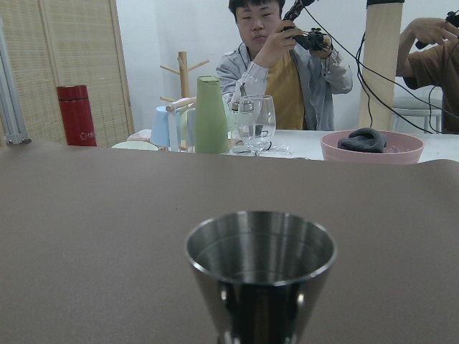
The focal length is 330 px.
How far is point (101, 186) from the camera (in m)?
0.485
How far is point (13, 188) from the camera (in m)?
0.490
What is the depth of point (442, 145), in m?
0.966
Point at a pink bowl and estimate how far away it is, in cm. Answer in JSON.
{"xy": [396, 154], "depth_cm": 59.3}
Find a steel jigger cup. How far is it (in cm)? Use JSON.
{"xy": [260, 263], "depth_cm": 12.8}
